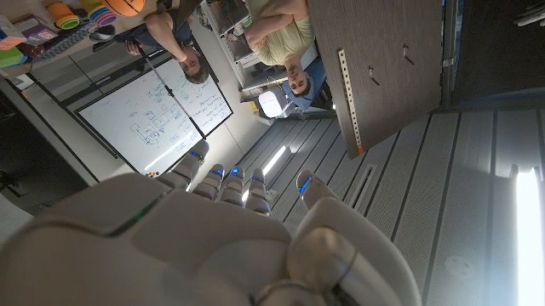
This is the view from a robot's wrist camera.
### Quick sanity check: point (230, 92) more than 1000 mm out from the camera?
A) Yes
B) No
A

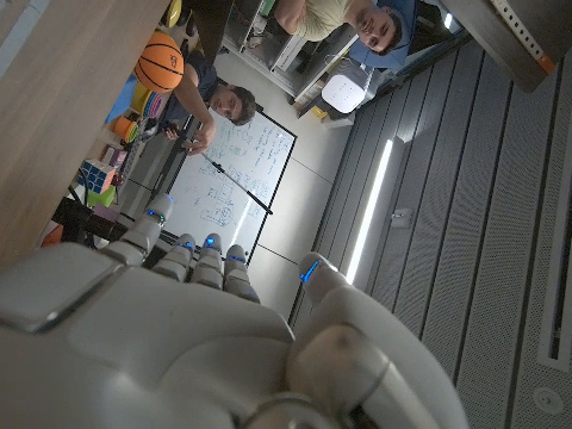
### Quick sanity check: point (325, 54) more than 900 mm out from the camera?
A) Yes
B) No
A

